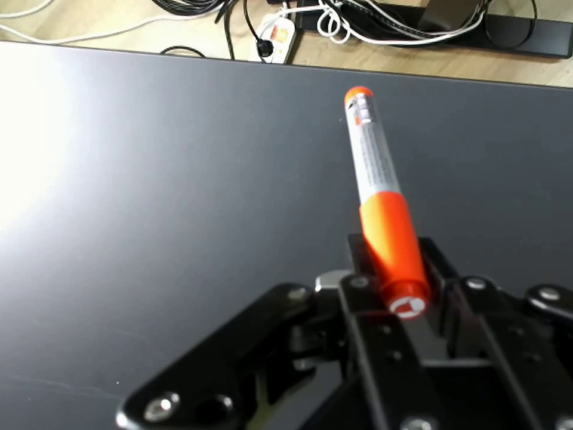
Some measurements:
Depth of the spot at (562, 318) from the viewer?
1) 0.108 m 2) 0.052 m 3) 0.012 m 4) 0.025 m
1) 0.108 m
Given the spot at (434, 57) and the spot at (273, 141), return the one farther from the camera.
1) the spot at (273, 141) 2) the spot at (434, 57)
2) the spot at (434, 57)
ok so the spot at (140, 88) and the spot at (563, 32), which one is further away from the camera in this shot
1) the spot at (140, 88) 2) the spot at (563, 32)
2) the spot at (563, 32)
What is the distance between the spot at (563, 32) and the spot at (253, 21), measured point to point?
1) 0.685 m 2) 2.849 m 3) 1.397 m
1) 0.685 m
